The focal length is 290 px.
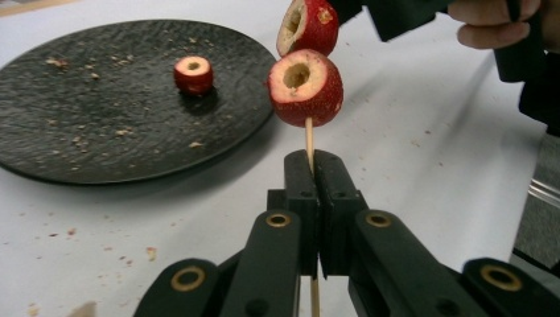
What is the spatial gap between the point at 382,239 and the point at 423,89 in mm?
252

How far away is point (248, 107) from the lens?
208 mm

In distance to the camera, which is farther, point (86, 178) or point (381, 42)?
point (381, 42)

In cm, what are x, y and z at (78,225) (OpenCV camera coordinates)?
(-11.1, 3.7, 15.6)

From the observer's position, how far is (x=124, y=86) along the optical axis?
0.229 meters

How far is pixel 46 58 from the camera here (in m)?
0.230

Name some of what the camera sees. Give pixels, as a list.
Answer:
- skewer (308, 139)

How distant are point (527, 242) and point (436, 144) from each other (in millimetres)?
1003

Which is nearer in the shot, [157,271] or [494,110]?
[157,271]

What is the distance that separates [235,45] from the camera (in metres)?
0.265

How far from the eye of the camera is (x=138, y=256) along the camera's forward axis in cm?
14.7

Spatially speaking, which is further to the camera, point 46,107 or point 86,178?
point 46,107

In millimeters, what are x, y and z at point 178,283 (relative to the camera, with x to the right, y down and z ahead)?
(-20, 24, 56)

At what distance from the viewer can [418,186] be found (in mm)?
190

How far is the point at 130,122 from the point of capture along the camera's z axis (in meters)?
0.200

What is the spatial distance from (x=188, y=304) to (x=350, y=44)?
13.10 inches

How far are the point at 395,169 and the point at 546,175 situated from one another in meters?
1.313

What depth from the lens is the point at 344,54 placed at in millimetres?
309
